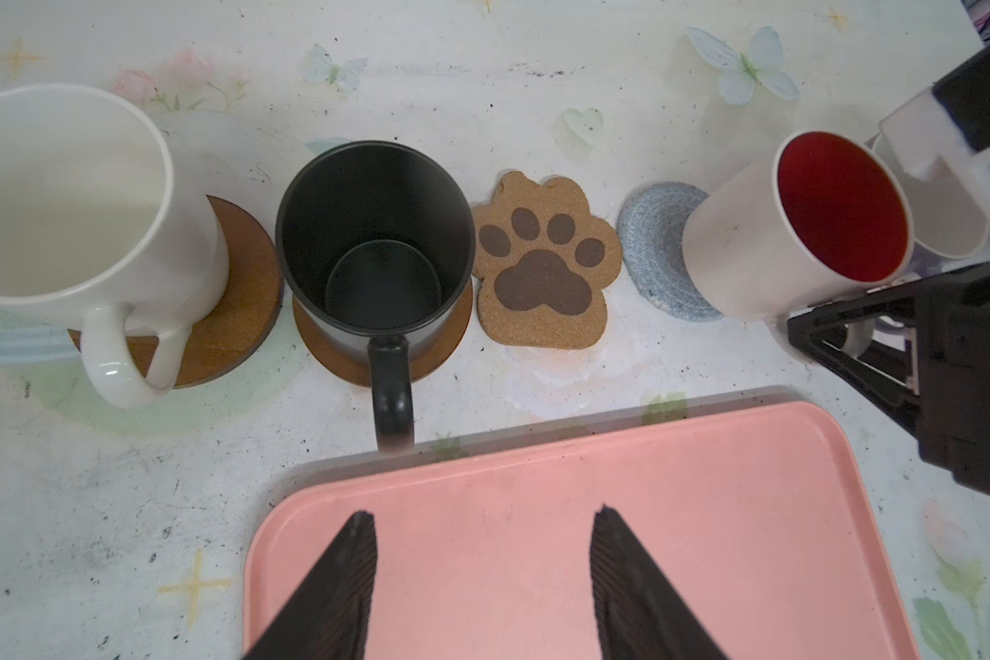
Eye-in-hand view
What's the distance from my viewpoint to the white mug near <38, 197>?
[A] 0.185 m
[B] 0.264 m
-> [A] 0.185 m
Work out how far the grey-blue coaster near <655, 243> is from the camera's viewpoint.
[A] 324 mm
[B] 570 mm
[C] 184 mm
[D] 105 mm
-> [A] 324 mm
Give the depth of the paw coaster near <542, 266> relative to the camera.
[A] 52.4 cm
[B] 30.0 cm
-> [B] 30.0 cm
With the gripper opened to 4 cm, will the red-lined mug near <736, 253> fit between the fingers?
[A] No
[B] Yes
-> [A] No
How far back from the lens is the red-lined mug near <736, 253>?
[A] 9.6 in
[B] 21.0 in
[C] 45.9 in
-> [A] 9.6 in
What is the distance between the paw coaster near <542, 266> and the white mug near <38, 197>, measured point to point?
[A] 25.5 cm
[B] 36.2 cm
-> [A] 25.5 cm
